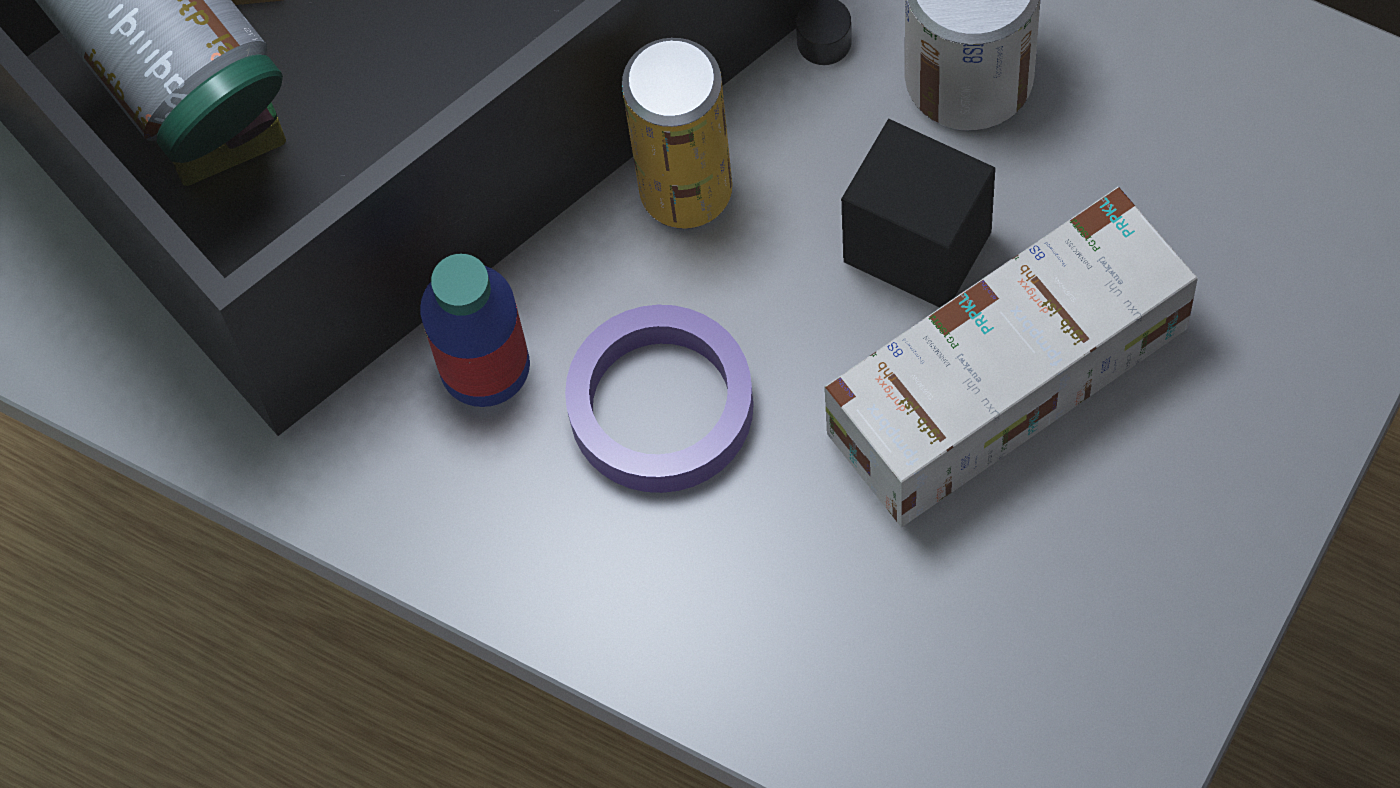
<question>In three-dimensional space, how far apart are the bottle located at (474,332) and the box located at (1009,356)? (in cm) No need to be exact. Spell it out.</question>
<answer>twenty-eight centimetres</answer>
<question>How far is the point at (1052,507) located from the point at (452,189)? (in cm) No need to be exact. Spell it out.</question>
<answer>thirty-seven centimetres</answer>
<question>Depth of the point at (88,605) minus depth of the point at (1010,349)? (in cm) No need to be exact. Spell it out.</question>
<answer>seventy centimetres</answer>
